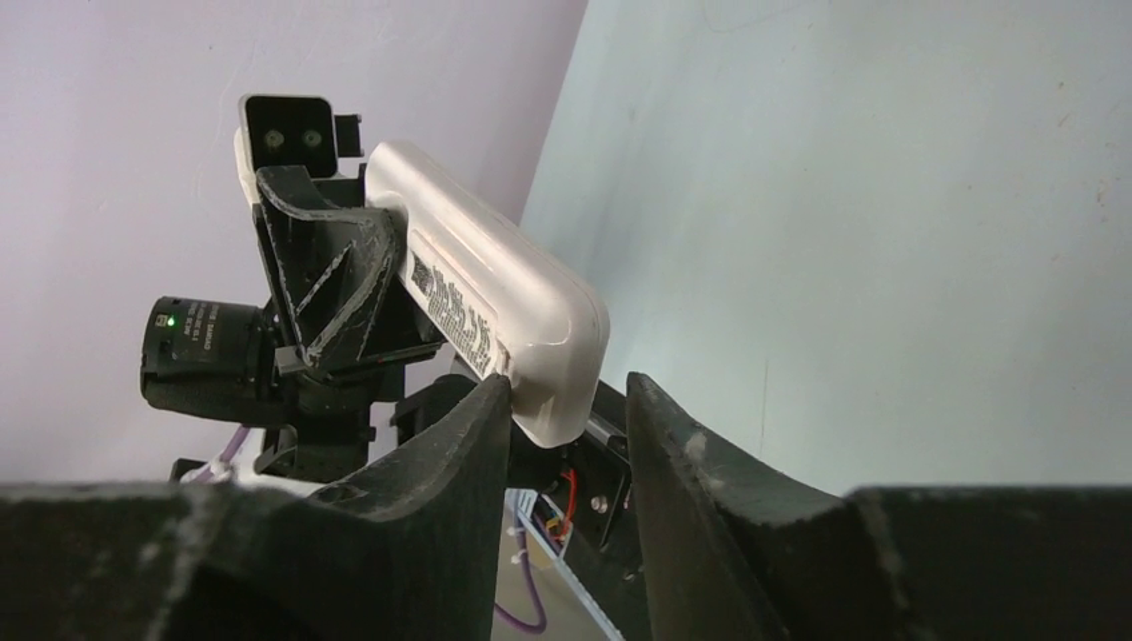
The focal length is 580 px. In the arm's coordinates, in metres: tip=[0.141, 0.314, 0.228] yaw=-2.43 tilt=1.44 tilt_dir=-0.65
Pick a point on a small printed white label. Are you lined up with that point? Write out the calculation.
Small printed white label: pixel (465, 326)
Spot straight below the gripper: (568, 388)
Error right in the image ≈ -0.021 m
Error up in the image ≈ 0.020 m
Image right, in the arm's axes = (cos(yaw), sin(yaw)) = (cos(-2.43), sin(-2.43)) = (-0.757, -0.653)
Image up, in the arm's axes = (-sin(yaw), cos(yaw)) = (0.653, -0.757)
Move = error right × image right + error up × image up = -0.021 × (-0.757, -0.653) + 0.020 × (0.653, -0.757) = (0.029, -0.001) m
New position = tip + move = (0.141, 0.314) + (0.029, -0.001) = (0.170, 0.313) m
Distance to move = √(0.029² + (-0.001)²) = 0.029 m
Lined up (within 0.02 m)? 0.029 ≥ 0.02, so no
